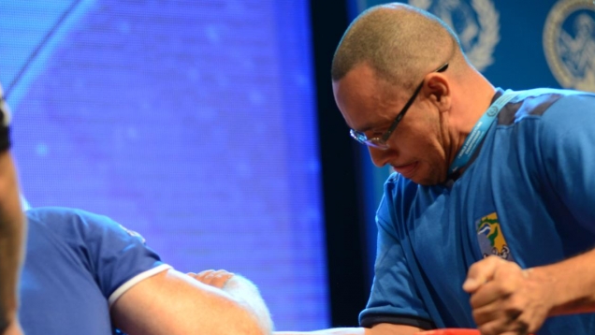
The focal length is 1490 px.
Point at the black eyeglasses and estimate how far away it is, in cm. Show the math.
Pixel: (394, 123)
Edges: (367, 144), (449, 64)
Apparent span = √((449 − 367)² + (144 − 64)²) = 115 px
Physical span ≈ 15.9 cm
Distance from the camera = focal length × physical span / apparent span = 1490 × 15.9 / 115 = 206.0 cm
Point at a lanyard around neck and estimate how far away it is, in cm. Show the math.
Pixel: (479, 133)
Edges: (449, 175), (509, 90)
Apparent span = √((509 − 449)² + (175 − 90)²) = 104 px
Physical span ≈ 14.2 cm
Distance from the camera = focal length × physical span / apparent span = 1490 × 14.2 / 104 = 203.4 cm
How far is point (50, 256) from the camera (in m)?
1.685
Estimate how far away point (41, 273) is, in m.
1.672
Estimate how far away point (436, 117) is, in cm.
203.8
